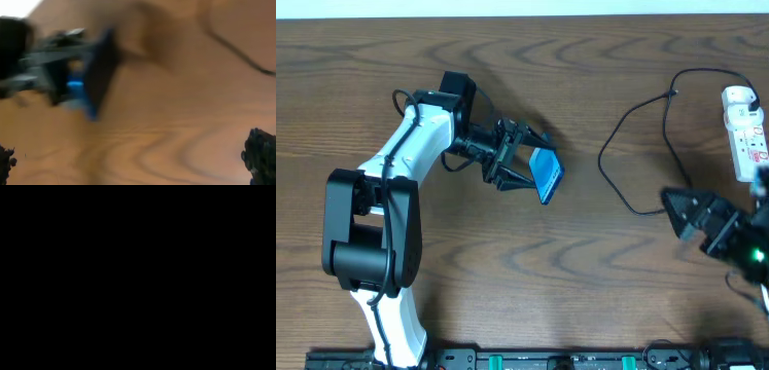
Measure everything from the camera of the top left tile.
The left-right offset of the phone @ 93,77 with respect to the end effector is 3.2cm left.
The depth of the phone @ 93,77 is 31.7cm.
